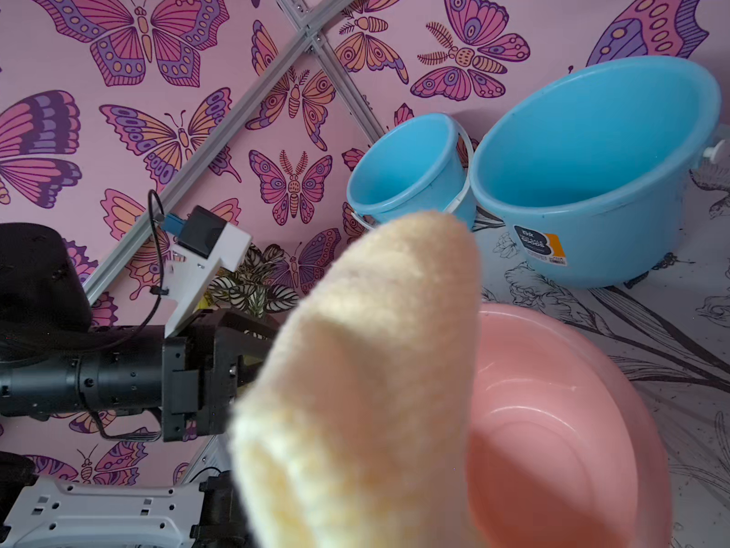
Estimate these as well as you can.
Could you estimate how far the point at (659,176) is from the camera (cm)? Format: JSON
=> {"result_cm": 26.7}
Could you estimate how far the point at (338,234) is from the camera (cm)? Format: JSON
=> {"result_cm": 85.4}
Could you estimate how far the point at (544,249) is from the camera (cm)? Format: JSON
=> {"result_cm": 37.8}
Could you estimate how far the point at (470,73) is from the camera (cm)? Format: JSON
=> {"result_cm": 56.7}
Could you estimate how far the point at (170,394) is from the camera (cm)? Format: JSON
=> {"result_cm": 19.7}
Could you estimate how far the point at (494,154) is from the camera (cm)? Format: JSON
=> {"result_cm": 42.2}
